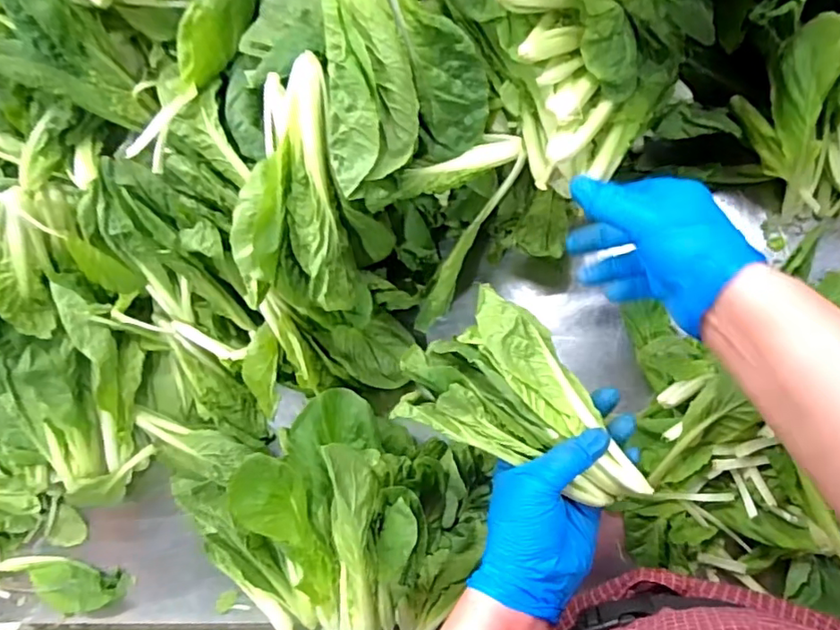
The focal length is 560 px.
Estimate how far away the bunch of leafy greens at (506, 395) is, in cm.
37.6
